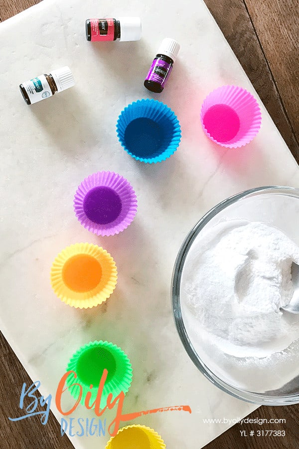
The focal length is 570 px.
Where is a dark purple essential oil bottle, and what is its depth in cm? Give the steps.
Location: (162, 65)
Edges: (151, 91), (173, 39)
Size in the image = √((173 - 151)² + (91 - 39)²) = 56 px
Actual size ≈ 6.0 cm
Distance from the camera = focal length × actual size / size in the image = 570 × 6.0 / 56 = 61.1 cm
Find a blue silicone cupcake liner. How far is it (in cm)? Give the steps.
Location: (148, 130)
Edges: (124, 108), (172, 153)
Size in the image = √((172 - 124)² + (153 - 108)²) = 66 px
Actual size ≈ 7.1 cm
Distance from the camera = focal length × actual size / size in the image = 570 × 7.1 / 66 = 61.3 cm
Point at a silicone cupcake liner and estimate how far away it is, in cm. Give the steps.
Location: (94, 369)
Edges: (68, 376), (131, 365)
Size in the image = √((131 - 68)² + (376 - 365)²) = 64 px
Actual size ≈ 6.5 cm
Distance from the camera = focal length × actual size / size in the image = 570 × 6.5 / 64 = 57.9 cm
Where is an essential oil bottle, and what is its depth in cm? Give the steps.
Location: (113, 29)
Edges: (85, 30), (141, 28)
Size in the image = √((141 - 85)² + (30 - 28)²) = 56 px
Actual size ≈ 5.8 cm
Distance from the camera = focal length × actual size / size in the image = 570 × 5.8 / 56 = 59.0 cm
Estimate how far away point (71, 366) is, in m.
0.579
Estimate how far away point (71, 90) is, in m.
0.609
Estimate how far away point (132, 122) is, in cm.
61.7
